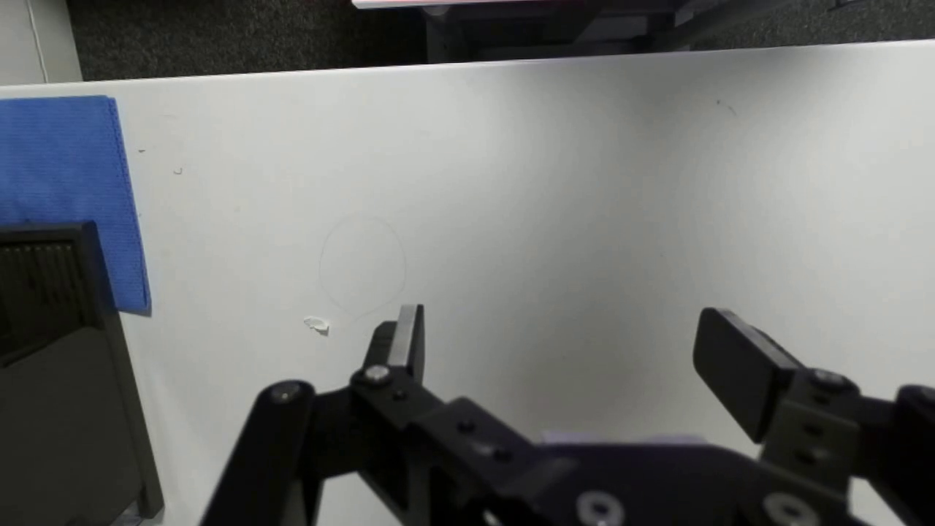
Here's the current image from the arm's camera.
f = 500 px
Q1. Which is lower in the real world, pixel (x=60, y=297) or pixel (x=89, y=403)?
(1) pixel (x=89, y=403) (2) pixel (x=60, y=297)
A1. 2

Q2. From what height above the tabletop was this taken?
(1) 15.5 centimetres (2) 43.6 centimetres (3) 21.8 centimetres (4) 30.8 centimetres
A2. 2

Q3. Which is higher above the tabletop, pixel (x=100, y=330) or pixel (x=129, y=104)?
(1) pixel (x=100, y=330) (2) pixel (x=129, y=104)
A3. 1

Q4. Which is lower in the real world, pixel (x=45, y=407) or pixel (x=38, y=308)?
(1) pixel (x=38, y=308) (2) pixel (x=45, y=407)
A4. 1

